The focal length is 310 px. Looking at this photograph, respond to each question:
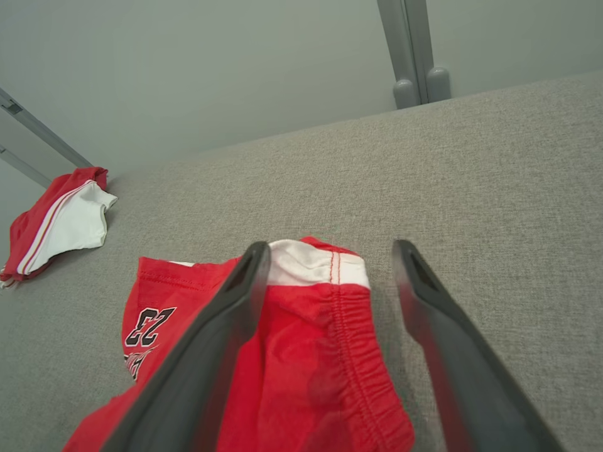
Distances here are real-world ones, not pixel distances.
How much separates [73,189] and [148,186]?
0.106 meters

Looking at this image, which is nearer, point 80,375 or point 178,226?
point 80,375

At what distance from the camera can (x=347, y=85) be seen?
56.1cm

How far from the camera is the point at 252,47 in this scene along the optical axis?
53.9 cm

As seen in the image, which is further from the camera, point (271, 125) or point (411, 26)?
point (271, 125)

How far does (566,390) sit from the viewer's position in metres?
0.128

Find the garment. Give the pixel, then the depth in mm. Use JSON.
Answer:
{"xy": [308, 339], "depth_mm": 129}

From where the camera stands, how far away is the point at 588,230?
0.528 ft

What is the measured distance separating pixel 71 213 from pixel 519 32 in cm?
67.7

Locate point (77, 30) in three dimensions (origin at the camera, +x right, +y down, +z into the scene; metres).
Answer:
(-0.417, -0.364, 0.576)

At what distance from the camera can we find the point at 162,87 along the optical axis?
646 millimetres

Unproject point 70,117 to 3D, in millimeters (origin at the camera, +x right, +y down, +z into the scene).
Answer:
(-567, -266, 771)

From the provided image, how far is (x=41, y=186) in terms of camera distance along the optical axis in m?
0.814

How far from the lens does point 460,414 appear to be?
59mm

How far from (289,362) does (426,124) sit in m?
0.240

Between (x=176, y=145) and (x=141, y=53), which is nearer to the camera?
(x=141, y=53)

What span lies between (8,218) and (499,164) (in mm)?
981

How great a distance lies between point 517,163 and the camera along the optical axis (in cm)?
20.5
